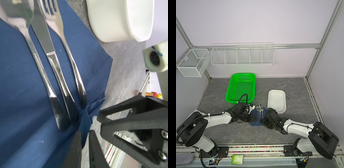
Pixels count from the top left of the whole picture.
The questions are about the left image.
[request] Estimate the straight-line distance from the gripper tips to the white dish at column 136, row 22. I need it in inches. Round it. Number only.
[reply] 10
